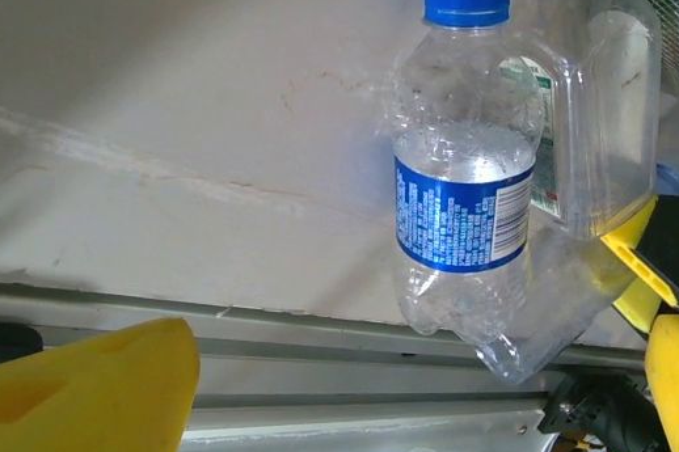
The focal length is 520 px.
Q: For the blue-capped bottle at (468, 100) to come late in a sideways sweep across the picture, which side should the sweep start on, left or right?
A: left
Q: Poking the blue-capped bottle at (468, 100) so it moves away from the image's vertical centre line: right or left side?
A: left
